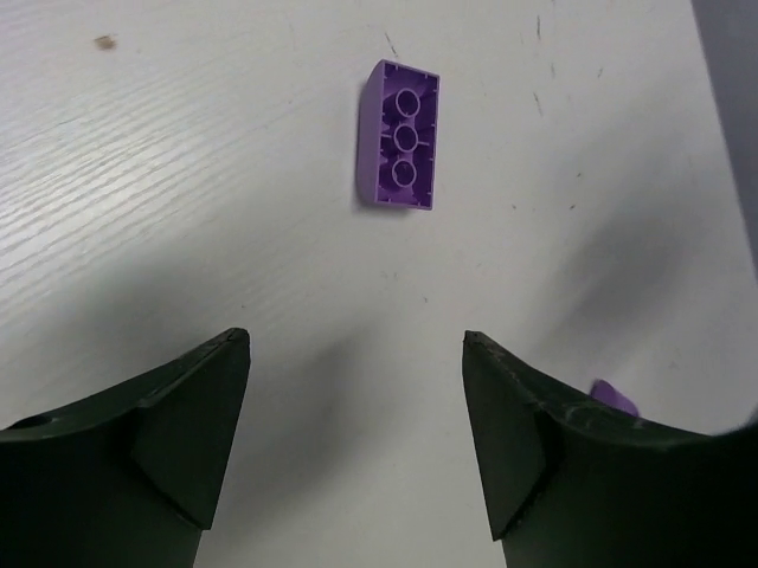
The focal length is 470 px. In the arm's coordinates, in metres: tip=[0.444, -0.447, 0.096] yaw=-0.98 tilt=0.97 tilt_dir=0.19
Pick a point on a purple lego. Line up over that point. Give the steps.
Purple lego: pixel (398, 99)
Going straight down, the gripper lands at: (281, 322)
Offset right in the image ≈ 0.050 m
Offset up in the image ≈ 0.103 m
Image right, in the arm's axes = (cos(yaw), sin(yaw)) = (cos(-0.98), sin(-0.98)) = (0.557, -0.830)
Image up, in the arm's axes = (-sin(yaw), cos(yaw)) = (0.830, 0.557)
Move = offset right * image right + offset up * image up = 0.050 * (0.557, -0.830) + 0.103 * (0.830, 0.557) = (0.113, 0.016) m
Goal = tip + move = (0.444, -0.447) + (0.113, 0.016) = (0.557, -0.431) m
Distance to move = sqrt(0.113^2 + 0.016^2) = 0.114 m
Lined up already (within 0.02 m)? 0.114 >= 0.02, so no
